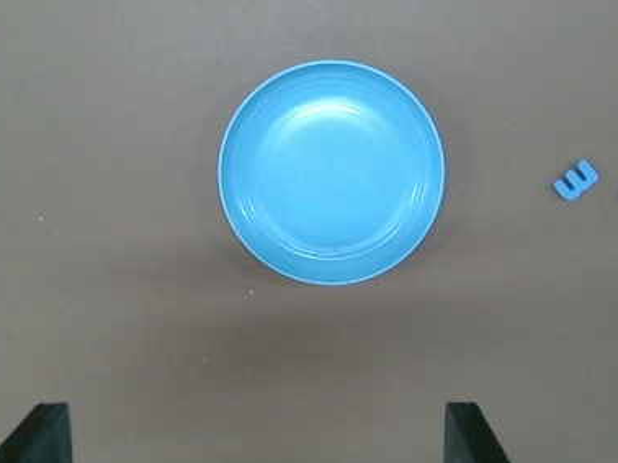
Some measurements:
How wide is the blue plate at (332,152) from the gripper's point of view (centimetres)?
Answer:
19.7 cm
